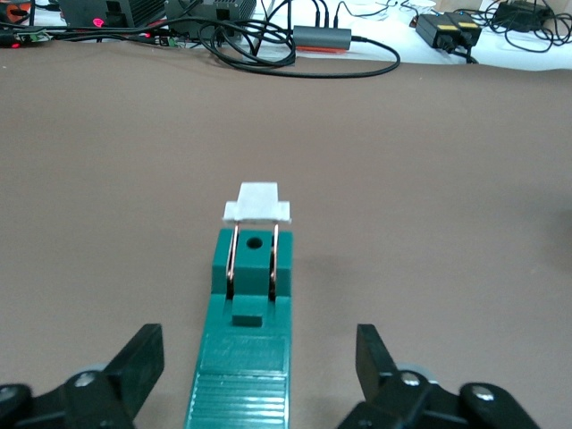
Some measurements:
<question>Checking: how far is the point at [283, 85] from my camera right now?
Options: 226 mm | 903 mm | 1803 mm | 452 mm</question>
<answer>452 mm</answer>
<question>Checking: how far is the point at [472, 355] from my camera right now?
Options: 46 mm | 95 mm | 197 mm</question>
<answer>197 mm</answer>
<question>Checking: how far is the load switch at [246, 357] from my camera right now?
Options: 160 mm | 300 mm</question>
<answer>160 mm</answer>
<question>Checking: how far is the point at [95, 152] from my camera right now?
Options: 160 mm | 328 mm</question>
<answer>328 mm</answer>
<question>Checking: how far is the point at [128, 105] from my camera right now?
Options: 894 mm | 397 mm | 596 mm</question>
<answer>397 mm</answer>
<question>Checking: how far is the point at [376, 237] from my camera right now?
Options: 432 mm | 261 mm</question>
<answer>261 mm</answer>
